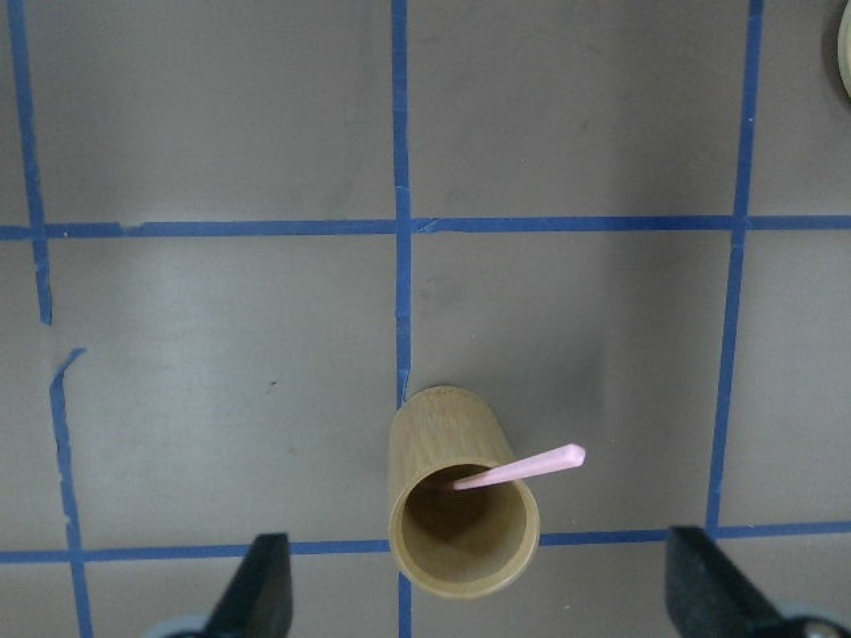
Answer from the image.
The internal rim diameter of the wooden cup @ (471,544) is 7.6cm.
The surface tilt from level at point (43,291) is 0°.
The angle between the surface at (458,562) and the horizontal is 90°.
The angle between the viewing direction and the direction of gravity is 12°.
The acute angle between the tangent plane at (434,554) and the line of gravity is 0°.
